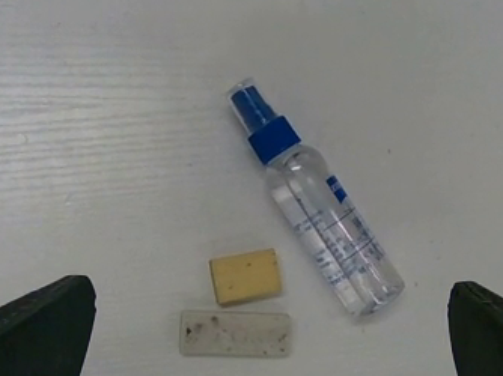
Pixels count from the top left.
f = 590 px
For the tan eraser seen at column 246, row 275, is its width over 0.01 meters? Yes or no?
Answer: Yes
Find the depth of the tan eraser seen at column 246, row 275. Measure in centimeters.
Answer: Looking through the camera, the tan eraser seen at column 246, row 275 is about 28.9 centimeters away.
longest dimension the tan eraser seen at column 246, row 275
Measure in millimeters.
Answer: The longest measurement of the tan eraser seen at column 246, row 275 is around 33 millimeters.
